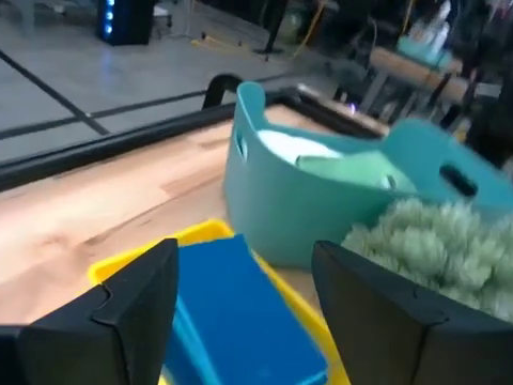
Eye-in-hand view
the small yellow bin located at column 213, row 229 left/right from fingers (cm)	left 1.6
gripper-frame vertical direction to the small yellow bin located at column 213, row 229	down
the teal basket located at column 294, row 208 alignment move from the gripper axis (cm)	right 5.0, down 4.9
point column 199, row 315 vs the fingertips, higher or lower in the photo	lower
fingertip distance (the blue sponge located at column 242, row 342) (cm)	10.3
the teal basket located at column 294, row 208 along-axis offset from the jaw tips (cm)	16.2
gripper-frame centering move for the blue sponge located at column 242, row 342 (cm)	right 0.2, down 8.6
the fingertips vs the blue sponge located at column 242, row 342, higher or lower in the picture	higher
